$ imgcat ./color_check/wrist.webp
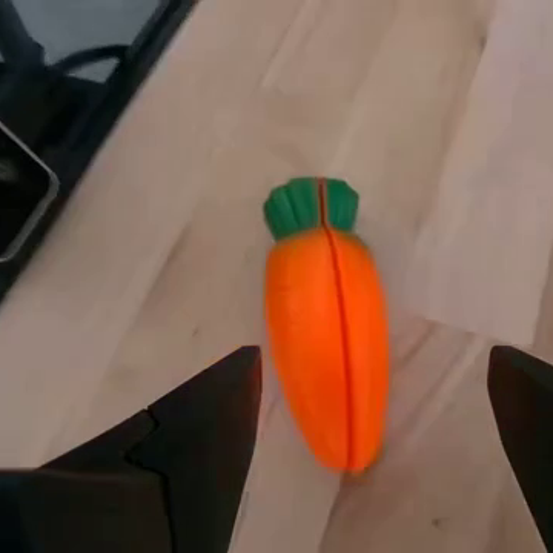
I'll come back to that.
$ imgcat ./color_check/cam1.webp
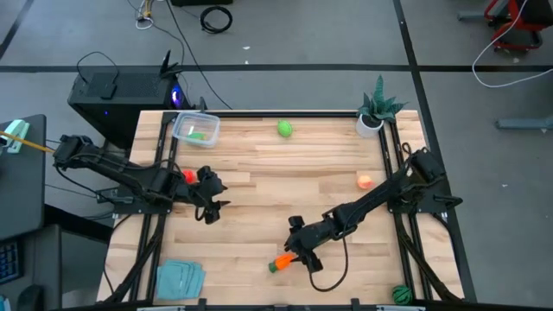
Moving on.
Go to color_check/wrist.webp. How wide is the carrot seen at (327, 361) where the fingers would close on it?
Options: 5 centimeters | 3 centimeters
3 centimeters

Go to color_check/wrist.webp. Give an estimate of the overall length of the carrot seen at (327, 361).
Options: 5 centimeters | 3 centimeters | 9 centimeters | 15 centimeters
9 centimeters

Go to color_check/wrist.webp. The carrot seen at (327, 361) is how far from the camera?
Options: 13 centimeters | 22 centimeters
13 centimeters

